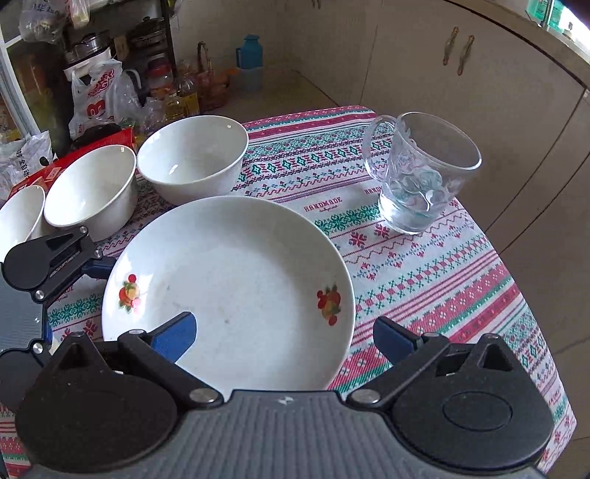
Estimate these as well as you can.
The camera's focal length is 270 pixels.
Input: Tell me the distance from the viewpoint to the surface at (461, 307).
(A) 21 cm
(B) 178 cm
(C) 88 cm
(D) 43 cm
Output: (A)
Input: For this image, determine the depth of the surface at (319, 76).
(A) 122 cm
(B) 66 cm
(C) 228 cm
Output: (A)
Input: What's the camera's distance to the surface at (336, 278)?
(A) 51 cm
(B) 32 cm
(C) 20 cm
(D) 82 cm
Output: (C)
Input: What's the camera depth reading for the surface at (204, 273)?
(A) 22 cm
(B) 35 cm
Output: (A)
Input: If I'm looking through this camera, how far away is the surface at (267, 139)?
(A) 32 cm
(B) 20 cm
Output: (A)
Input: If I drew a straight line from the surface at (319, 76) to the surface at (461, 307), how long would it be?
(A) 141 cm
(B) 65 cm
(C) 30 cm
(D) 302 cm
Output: (A)
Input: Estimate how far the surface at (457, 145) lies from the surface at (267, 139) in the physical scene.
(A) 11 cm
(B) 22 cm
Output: (B)
